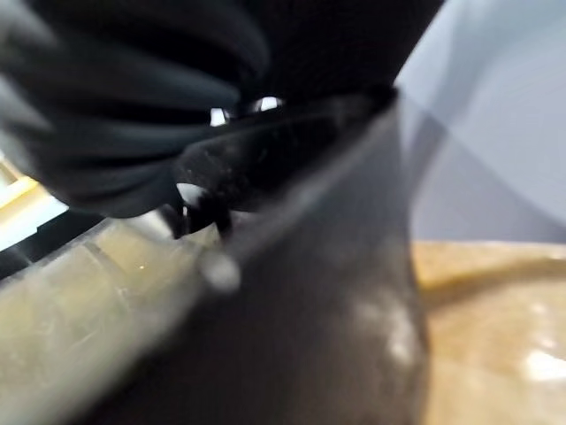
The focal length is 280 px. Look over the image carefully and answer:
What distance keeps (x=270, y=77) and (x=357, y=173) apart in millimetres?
73

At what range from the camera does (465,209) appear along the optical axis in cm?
16.2

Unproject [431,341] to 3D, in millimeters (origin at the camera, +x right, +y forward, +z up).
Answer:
(73, 127, -52)

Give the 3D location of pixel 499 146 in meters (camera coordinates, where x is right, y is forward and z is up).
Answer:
(0.120, 0.146, 0.041)

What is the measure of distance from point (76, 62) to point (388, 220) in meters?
0.127

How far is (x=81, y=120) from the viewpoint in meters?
0.064

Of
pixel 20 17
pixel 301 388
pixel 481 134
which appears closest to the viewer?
pixel 20 17

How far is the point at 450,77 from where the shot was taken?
0.520ft

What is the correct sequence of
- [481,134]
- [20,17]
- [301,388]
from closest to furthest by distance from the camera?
[20,17], [301,388], [481,134]

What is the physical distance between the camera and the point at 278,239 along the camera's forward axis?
122 mm

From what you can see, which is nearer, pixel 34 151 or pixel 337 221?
pixel 34 151

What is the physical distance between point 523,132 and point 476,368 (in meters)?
0.116

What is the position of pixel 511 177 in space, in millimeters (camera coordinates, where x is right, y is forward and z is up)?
(124, 143, 25)

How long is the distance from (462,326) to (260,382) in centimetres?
9.2

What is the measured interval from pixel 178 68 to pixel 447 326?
0.145 metres

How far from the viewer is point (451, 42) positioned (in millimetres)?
156

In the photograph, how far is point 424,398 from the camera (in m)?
0.122

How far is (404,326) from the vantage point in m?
0.132

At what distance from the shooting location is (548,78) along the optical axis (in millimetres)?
128

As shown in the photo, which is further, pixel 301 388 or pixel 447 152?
pixel 447 152

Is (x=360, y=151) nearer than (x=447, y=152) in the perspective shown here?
Yes

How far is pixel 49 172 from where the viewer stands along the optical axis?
74 millimetres

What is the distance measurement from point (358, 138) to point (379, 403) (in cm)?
11.1
